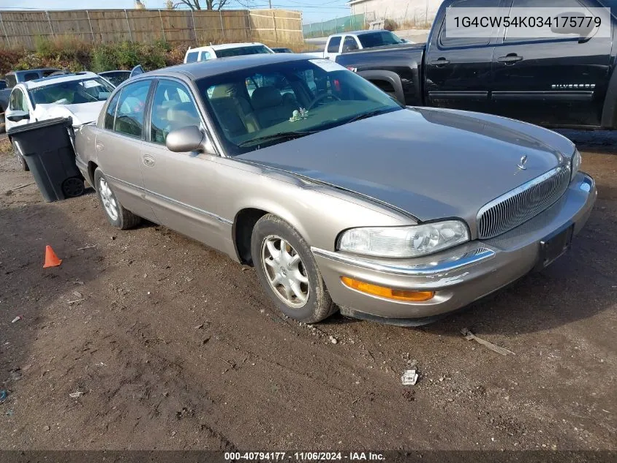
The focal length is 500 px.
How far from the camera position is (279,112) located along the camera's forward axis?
3.84 meters

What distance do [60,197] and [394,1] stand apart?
52641 mm

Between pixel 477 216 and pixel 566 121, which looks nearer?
pixel 477 216

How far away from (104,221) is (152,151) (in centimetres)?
232

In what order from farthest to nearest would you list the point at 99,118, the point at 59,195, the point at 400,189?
the point at 59,195
the point at 99,118
the point at 400,189

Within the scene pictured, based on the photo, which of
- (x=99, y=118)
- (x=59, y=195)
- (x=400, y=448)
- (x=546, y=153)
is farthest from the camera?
(x=59, y=195)

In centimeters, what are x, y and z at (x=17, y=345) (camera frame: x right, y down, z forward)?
(-210, 82, 363)

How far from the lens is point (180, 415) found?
274 centimetres

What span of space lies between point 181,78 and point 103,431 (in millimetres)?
2634

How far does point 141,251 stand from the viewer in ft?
16.6

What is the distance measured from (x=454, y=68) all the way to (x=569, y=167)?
380 centimetres

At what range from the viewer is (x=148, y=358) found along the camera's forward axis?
3.28m

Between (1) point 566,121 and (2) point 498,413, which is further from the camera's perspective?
(1) point 566,121

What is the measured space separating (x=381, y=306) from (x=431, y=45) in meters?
5.34

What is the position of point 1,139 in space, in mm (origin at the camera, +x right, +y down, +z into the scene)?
(-9263, -2781, 15181)

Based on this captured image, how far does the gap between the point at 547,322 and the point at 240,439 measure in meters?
1.98

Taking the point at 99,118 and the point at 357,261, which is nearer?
the point at 357,261

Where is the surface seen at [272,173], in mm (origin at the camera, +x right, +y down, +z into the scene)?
(-229, -365, 3180)

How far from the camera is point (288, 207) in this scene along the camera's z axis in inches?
119

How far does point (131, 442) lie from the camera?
2605 millimetres

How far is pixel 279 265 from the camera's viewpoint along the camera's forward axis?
10.9 ft

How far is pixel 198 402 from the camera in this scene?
9.24 feet

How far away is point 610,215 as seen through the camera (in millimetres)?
4533
